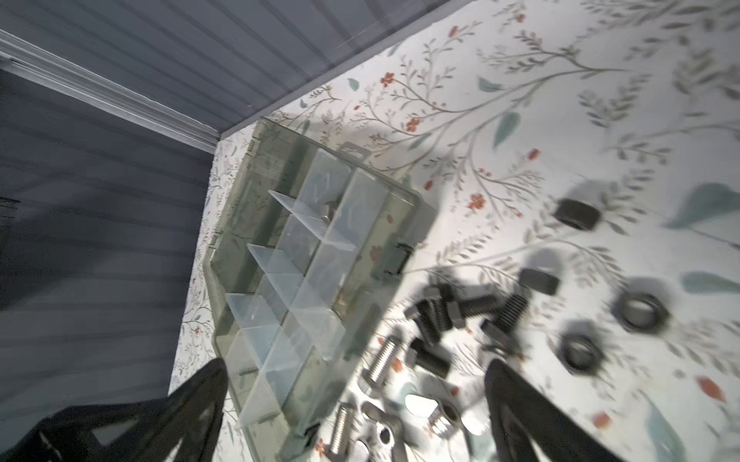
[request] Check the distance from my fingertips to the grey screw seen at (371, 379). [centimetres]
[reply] 15.7 cm.
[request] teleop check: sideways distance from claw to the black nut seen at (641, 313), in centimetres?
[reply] Right: 16.2 cm.
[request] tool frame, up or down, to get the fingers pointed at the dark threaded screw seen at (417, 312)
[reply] Down.
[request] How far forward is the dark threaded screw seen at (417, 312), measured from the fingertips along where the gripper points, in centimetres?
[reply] 9.7 cm.
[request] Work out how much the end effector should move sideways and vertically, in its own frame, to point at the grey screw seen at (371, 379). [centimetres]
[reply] Right: 1.5 cm and down: 13.1 cm.
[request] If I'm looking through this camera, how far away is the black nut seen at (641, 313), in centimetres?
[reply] 14.6 cm.
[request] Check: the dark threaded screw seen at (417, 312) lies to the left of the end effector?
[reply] No.
